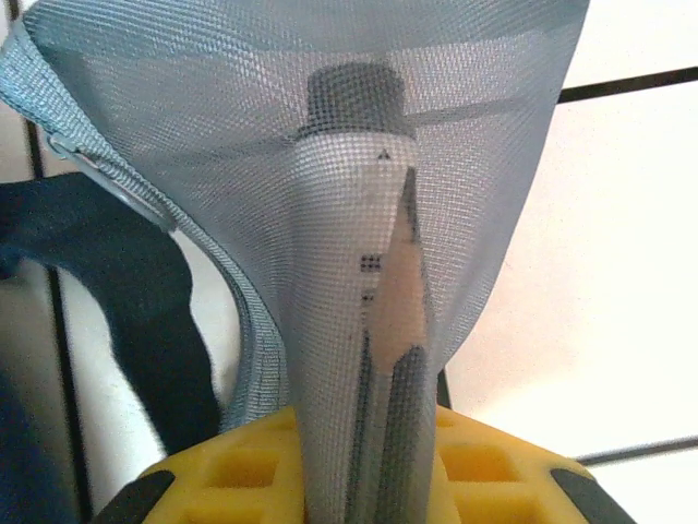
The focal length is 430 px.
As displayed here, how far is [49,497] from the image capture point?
0.111m

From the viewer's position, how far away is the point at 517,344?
116mm

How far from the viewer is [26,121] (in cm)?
11.8

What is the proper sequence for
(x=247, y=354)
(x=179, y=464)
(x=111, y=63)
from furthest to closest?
(x=247, y=354) > (x=111, y=63) > (x=179, y=464)

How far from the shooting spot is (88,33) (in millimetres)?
89

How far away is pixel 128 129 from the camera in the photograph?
3.71 inches

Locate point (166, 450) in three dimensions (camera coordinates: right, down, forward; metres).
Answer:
(-0.048, 0.049, 0.114)

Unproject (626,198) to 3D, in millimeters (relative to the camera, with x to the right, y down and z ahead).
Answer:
(77, -19, 118)

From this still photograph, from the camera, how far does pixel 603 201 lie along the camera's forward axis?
11.8 cm

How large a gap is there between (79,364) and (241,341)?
4.5cm

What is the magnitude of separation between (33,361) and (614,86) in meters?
0.177

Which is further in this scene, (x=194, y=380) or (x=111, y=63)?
(x=194, y=380)

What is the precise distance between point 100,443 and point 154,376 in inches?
0.93

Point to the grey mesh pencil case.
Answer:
[360, 164]

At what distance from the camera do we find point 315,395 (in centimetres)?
5.9

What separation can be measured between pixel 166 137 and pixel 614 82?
0.392 feet

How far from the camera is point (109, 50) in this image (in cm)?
8.8

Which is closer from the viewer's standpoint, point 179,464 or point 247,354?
point 179,464
